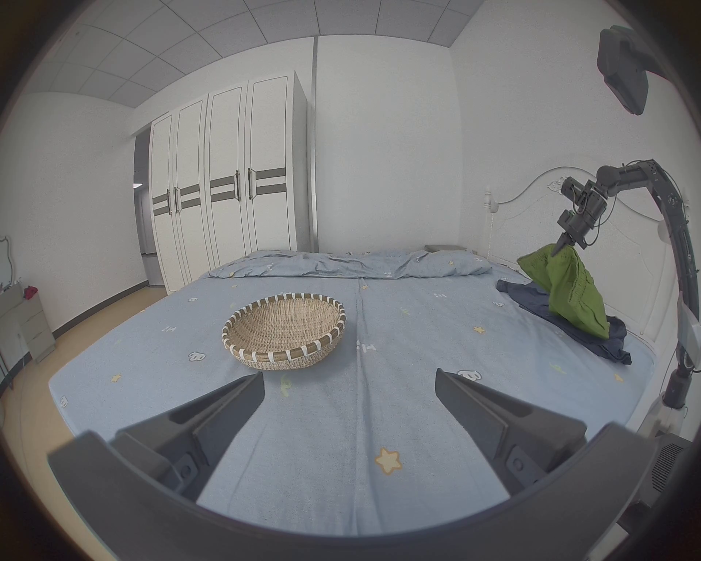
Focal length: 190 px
Of the pair the point at (304, 405) and the point at (399, 145), the one farther out is the point at (399, 145).
The point at (263, 186) appears at a camera distance of 1.26 m.
Along the camera's viewing axis, the point at (468, 170) is 1.52 m out.
Measured point to point, the point at (468, 170) and the point at (449, 149) are 0.31 m apart.
A string stretched from the point at (399, 145) to the point at (263, 186) would measure 1.34 m.
Between the point at (423, 212) and the point at (512, 246), the greater distance from the camera belongs to the point at (423, 212).
